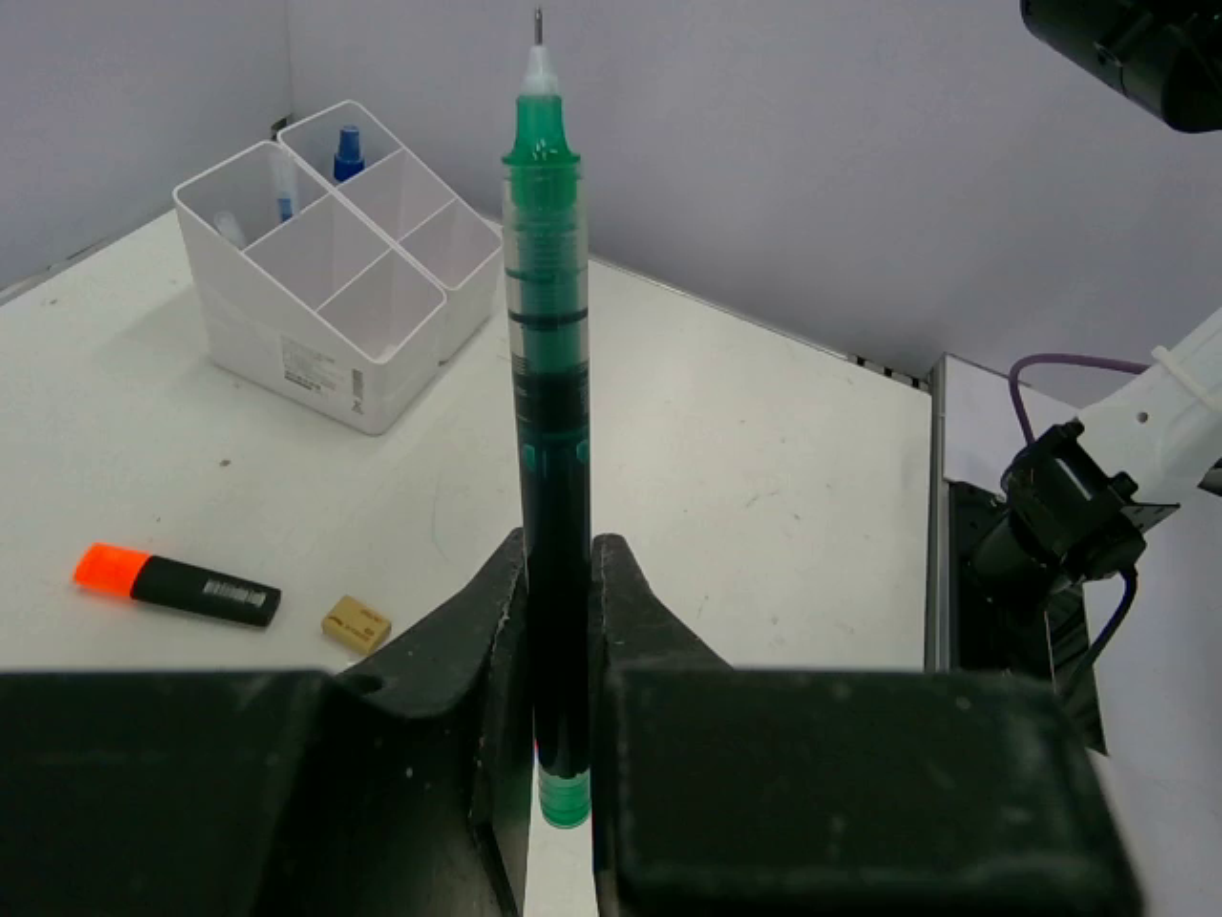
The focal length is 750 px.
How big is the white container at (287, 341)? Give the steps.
Real span: about 22.0 cm
Opposite edges: (226, 367), (419, 161)
Span in the image = sqrt((419 - 226)^2 + (367 - 161)^2) = 282 px
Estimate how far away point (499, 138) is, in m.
0.761
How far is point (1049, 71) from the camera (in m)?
0.584
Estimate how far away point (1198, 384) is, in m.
0.403
